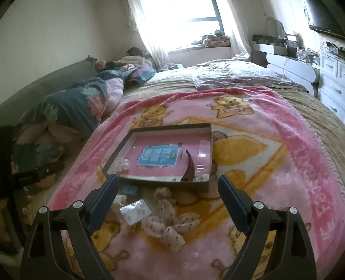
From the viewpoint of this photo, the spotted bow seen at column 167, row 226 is 22.9 cm away.
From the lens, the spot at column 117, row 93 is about 91.5 cm away.
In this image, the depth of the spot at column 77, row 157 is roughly 51.6 cm.
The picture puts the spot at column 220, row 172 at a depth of 32.5 cm.
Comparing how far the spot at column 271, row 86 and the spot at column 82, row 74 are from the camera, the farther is the spot at column 82, row 74.
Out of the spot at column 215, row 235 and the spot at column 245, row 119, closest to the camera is the spot at column 215, row 235.
